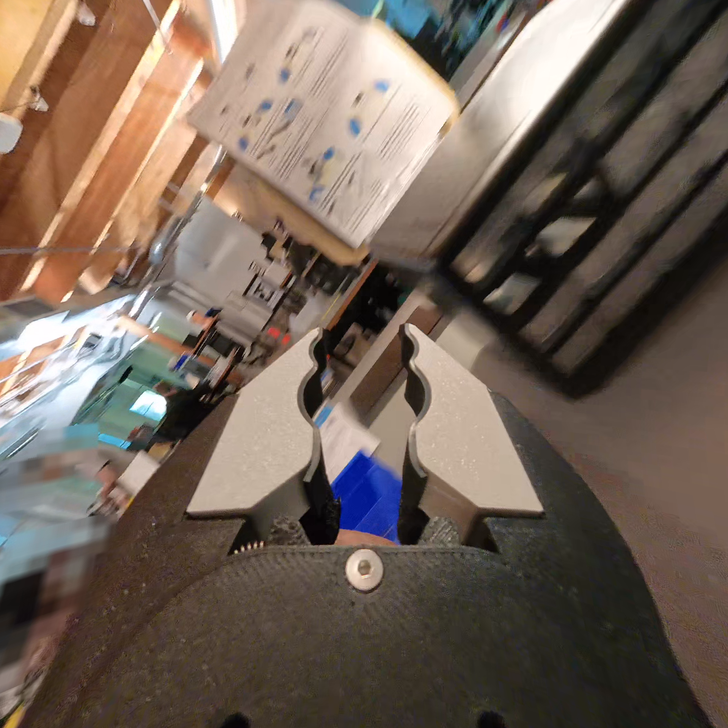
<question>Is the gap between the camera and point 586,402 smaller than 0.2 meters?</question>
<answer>no</answer>
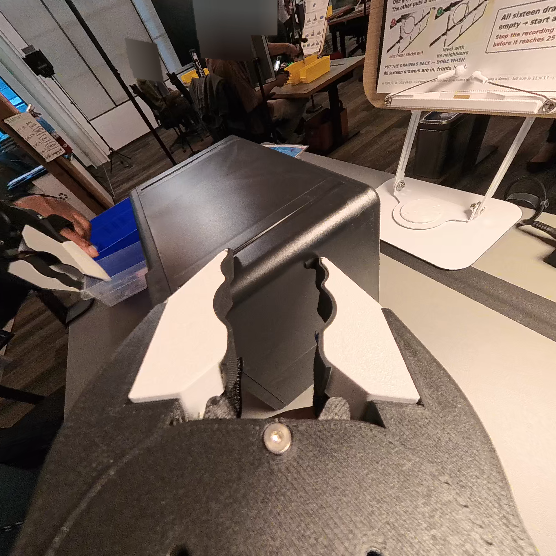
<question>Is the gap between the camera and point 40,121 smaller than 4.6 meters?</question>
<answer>yes</answer>
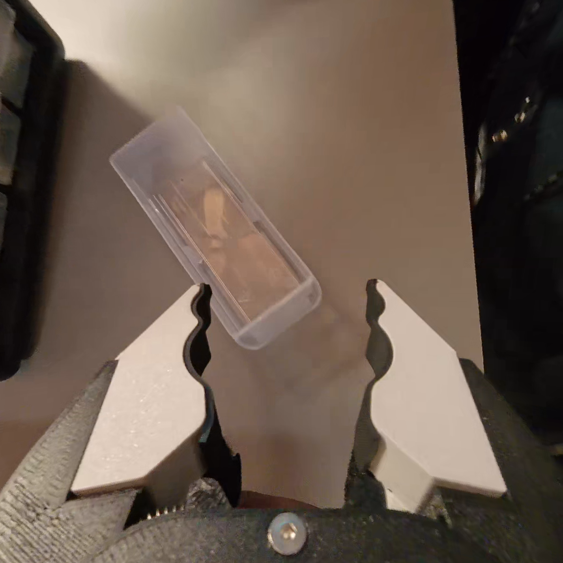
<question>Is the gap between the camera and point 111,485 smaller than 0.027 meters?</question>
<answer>no</answer>
